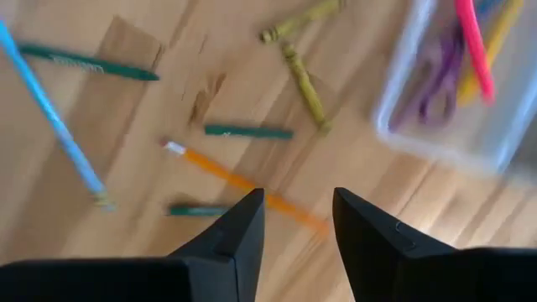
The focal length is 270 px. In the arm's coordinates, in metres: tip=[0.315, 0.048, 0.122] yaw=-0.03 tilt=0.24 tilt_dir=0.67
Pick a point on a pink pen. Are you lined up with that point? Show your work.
Pink pen: at (468, 24)
Where the gripper would land: (258, 142)
Error right in the picture ≈ 0.175 m
Error up in the picture ≈ 0.099 m
Picture right, in the arm's axes = (cos(yaw), sin(yaw)) = (cos(-0.03), sin(-0.03)) = (1.000, -0.030)
Picture up, in the arm's axes = (-sin(yaw), cos(yaw)) = (0.030, 1.000)
Move = error right × picture right + error up × picture up = 0.175 × (1.000, -0.030) + 0.099 × (0.030, 1.000) = (0.178, 0.094) m
Target = tip + move = (0.315, 0.048) + (0.178, 0.094) = (0.493, 0.142) m
Distance to move = √(0.178² + 0.094²) = 0.201 m
Lined up (within 0.02 m)? 0.201 ≥ 0.02, so no
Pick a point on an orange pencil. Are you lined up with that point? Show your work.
Orange pencil: at (277, 202)
Where the gripper would land: (258, 142)
Error right in the picture ≈ 0.018 m
Error up in the picture ≈ -0.058 m
Picture right, in the arm's axes = (cos(yaw), sin(yaw)) = (cos(-0.03), sin(-0.03)) = (1.000, -0.030)
Picture up, in the arm's axes = (-sin(yaw), cos(yaw)) = (0.030, 1.000)
Move = error right × picture right + error up × picture up = 0.018 × (1.000, -0.030) + (-0.058) × (0.030, 1.000) = (0.016, -0.059) m
Target = tip + move = (0.315, 0.048) + (0.016, -0.059) = (0.331, -0.011) m
Distance to move = √(0.016² + (-0.059)²) = 0.061 m
Lined up (within 0.02 m)? 0.061 ≥ 0.02, so no
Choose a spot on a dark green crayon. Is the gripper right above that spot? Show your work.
Dark green crayon: at (96, 65)
Where the gripper would land: (258, 142)
Error right in the picture ≈ -0.121 m
Error up in the picture ≈ 0.060 m
Picture right, in the arm's axes = (cos(yaw), sin(yaw)) = (cos(-0.03), sin(-0.03)) = (1.000, -0.030)
Picture up, in the arm's axes = (-sin(yaw), cos(yaw)) = (0.030, 1.000)
Move = error right × picture right + error up × picture up = -0.121 × (1.000, -0.030) + 0.060 × (0.030, 1.000) = (-0.119, 0.064) m
Target = tip + move = (0.315, 0.048) + (-0.119, 0.064) = (0.196, 0.112) m
Distance to move = √((-0.119)² + 0.064²) = 0.135 m
Lined up (within 0.02 m)? 0.135 ≥ 0.02, so no
